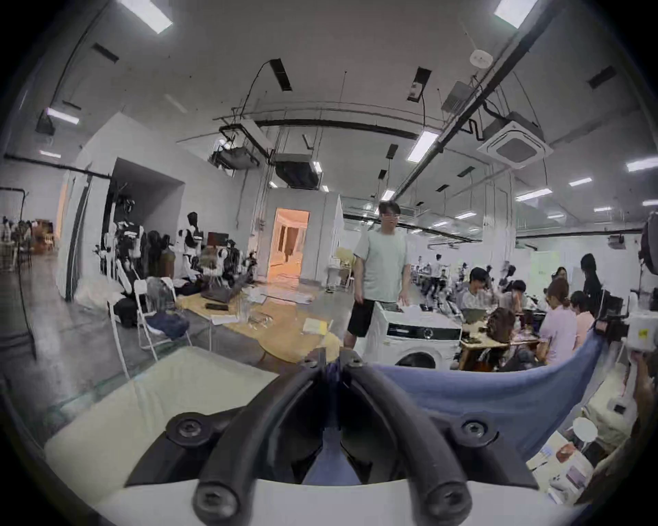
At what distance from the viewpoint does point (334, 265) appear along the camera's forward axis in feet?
20.589

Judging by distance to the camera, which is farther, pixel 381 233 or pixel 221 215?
pixel 221 215

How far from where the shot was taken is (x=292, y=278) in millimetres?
6341

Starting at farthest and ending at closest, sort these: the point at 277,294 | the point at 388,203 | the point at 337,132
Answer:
the point at 337,132 → the point at 277,294 → the point at 388,203

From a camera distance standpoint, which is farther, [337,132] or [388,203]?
[337,132]

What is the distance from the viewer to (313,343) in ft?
3.232

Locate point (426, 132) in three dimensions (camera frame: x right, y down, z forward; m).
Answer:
(1.583, -2.152, 2.456)

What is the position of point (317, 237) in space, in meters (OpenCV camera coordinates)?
(-0.361, -0.824, 6.071)

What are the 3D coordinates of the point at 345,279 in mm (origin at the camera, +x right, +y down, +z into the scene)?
(567, 555, 6635)

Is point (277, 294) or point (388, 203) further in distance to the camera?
point (277, 294)

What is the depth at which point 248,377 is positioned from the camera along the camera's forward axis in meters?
0.798

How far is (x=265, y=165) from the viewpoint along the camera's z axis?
541.8 centimetres

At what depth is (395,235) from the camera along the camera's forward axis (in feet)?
5.746

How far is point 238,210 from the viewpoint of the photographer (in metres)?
5.432

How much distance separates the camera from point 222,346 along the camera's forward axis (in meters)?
1.949

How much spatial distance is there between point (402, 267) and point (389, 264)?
18.8 centimetres

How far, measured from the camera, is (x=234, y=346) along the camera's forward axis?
201.1cm

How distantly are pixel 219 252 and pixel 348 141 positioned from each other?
5815 mm

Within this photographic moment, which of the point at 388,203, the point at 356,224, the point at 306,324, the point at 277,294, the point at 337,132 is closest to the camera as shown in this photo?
the point at 306,324

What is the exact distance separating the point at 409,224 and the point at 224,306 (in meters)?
8.283

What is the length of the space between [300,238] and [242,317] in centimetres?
536.0

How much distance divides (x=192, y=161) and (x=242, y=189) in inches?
78.49

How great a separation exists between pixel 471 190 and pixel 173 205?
947.0 cm
